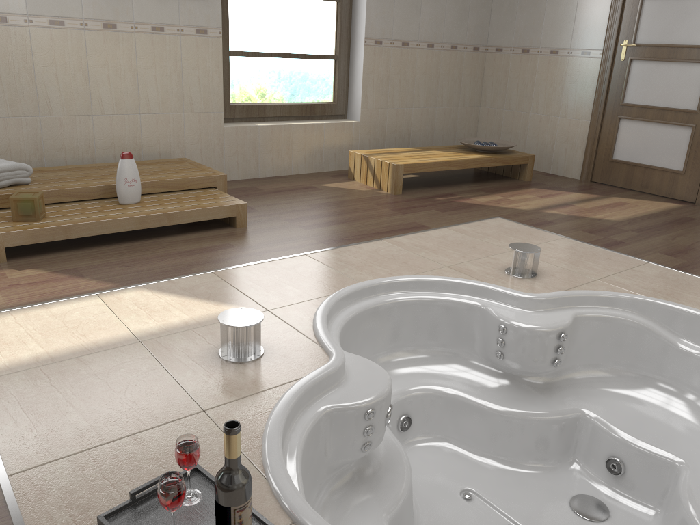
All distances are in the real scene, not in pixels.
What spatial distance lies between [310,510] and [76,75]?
3315 millimetres

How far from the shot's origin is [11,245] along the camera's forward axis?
8.88ft

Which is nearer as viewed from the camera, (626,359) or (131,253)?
(626,359)

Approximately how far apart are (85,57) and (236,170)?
1.27 m

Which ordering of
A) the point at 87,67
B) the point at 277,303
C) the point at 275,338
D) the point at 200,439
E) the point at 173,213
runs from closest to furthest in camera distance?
1. the point at 200,439
2. the point at 275,338
3. the point at 277,303
4. the point at 173,213
5. the point at 87,67

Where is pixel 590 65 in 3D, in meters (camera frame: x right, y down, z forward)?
(1.99, -1.63, 5.02)

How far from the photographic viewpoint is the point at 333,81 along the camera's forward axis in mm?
5086

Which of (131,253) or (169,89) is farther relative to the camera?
(169,89)

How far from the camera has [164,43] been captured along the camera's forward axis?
3.96m

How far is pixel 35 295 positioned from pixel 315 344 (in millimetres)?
1163

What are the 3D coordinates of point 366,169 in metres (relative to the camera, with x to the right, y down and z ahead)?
(0.13, -0.71, 4.62)

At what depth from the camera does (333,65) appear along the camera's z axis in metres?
5.03

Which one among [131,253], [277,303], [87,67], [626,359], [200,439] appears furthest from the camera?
[87,67]

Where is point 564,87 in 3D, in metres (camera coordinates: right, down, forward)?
(1.86, -1.51, 5.24)

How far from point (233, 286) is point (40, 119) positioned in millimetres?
1991

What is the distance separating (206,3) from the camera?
4057 millimetres

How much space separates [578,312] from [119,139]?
3.02 meters

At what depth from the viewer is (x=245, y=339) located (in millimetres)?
1966

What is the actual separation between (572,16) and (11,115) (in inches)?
169

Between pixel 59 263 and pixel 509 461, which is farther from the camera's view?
pixel 59 263

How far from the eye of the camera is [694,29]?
4391 millimetres

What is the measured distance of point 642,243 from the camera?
3508mm

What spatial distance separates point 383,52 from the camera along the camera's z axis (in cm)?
507
